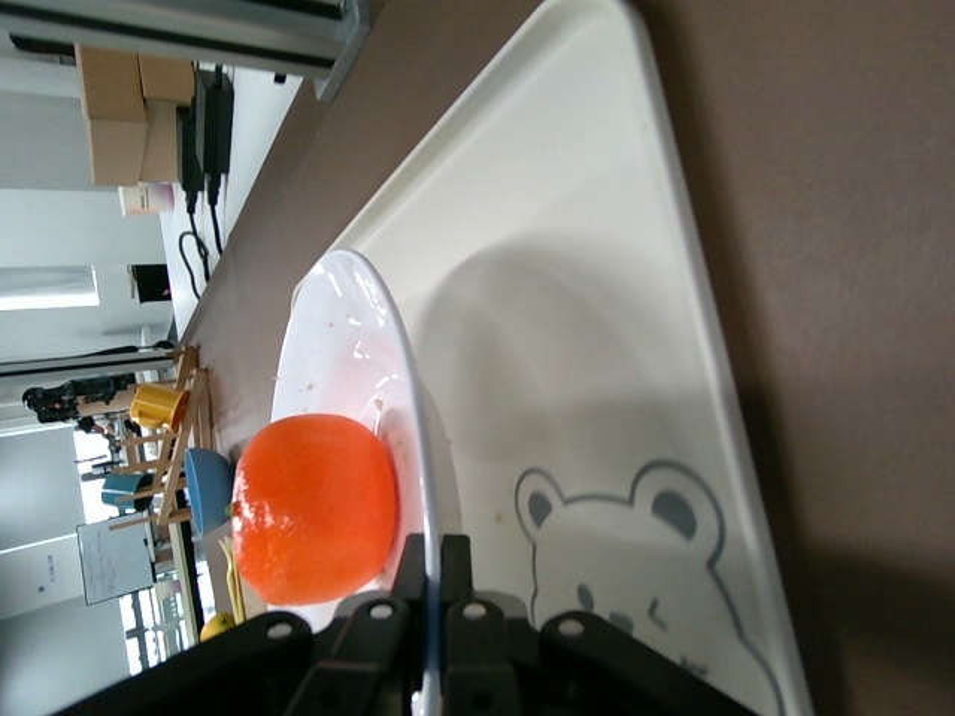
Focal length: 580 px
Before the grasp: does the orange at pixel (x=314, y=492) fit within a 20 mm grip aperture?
no
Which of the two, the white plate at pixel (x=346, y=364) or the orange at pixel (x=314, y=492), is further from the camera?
the white plate
